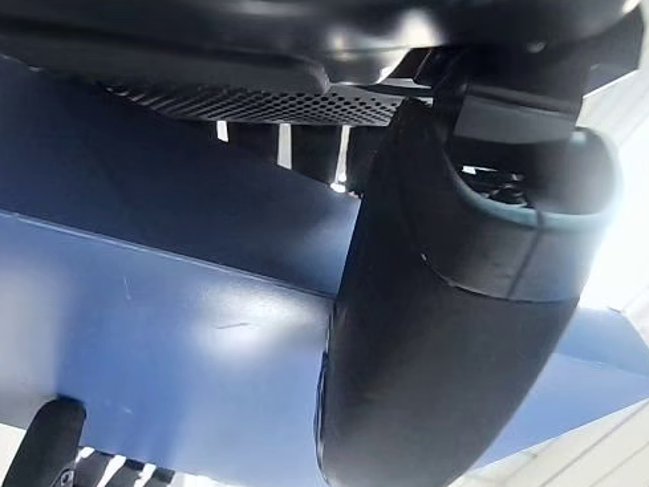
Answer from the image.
Operator: Tell me the distance from the camera to the surface at (67, 333). Answer in metres. Just the number.
Robot: 0.111
Operator: Tell me the distance from the camera to the surface at (551, 303). Answer in metres. Just the number.
Robot: 0.051
Operator: Tell me the distance from the camera to the surface at (303, 373). Answer in metres. Just the number.
Robot: 0.116
Operator: Tell me the distance from the camera to the surface at (292, 469). Answer in metres. Just the number.
Robot: 0.186
Operator: Tell me the distance from the camera to the surface at (394, 118). Answer in metres. Just the number.
Robot: 0.061
Operator: Tell me the distance from the camera to the surface at (317, 343). Answer in metres. Just the number.
Robot: 0.102
